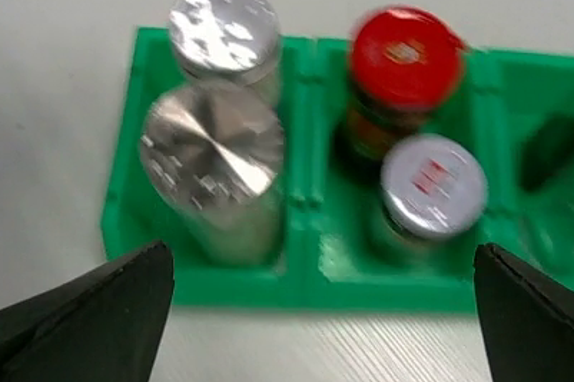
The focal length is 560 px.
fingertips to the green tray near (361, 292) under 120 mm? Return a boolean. false
